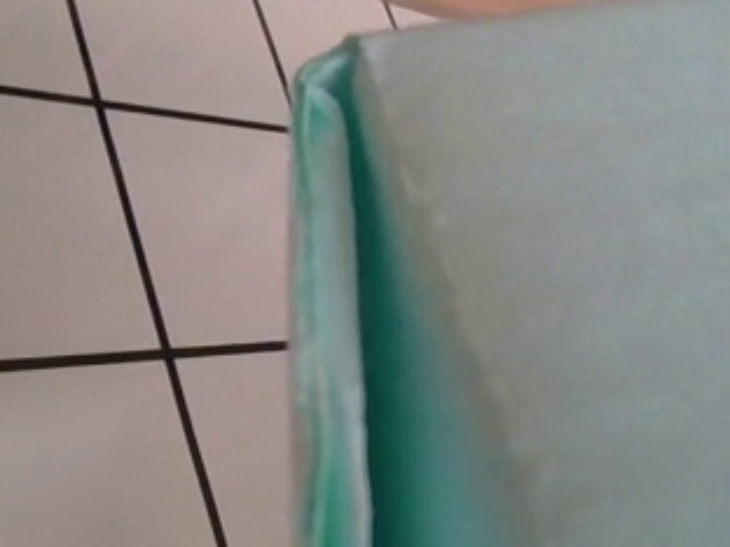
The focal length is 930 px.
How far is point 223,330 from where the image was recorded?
329mm

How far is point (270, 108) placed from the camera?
40.4 centimetres

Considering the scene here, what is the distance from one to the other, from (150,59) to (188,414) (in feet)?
0.491

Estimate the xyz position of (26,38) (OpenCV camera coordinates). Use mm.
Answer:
(-121, -84, 333)

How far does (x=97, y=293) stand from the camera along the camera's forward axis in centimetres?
30.2

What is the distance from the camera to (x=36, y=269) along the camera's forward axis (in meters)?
0.291

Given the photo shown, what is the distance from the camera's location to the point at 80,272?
302 millimetres

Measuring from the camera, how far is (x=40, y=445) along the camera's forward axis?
0.265 meters

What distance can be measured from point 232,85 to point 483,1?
25.5 centimetres

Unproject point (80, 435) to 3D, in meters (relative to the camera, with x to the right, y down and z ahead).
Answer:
(-0.085, 0.049, 0.274)

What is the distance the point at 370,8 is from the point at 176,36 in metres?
0.145

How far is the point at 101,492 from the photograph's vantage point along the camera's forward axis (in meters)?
0.271

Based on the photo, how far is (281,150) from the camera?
0.398m

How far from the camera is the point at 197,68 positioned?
1.266ft

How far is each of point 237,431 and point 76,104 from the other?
0.132 m

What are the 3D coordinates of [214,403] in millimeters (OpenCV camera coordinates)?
(-51, 44, 312)
